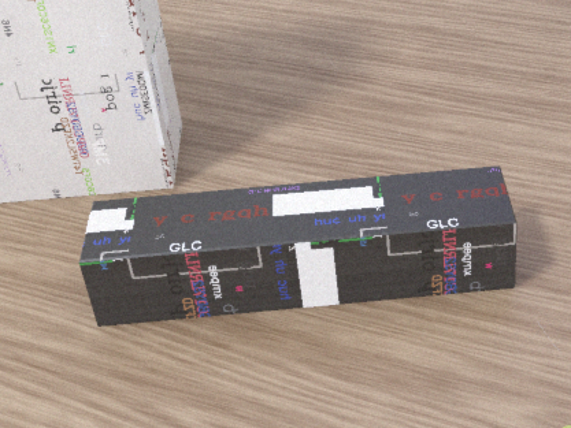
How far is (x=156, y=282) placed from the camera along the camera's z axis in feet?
1.518

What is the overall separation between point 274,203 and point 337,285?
1.81 inches

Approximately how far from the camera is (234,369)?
0.446 m

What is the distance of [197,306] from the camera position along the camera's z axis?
1.545 feet

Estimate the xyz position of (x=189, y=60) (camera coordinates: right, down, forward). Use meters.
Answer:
(-0.058, -0.094, 0.671)

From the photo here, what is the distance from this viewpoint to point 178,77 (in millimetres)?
655

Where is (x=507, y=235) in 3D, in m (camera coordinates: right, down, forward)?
(0.094, 0.009, 0.449)

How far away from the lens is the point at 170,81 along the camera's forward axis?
0.582 meters

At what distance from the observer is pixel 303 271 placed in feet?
1.508

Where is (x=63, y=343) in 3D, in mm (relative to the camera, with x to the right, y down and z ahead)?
(-95, 56, 472)

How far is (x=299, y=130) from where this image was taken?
59.3 centimetres

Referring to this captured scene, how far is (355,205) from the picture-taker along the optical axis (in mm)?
466

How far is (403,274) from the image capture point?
46.1cm
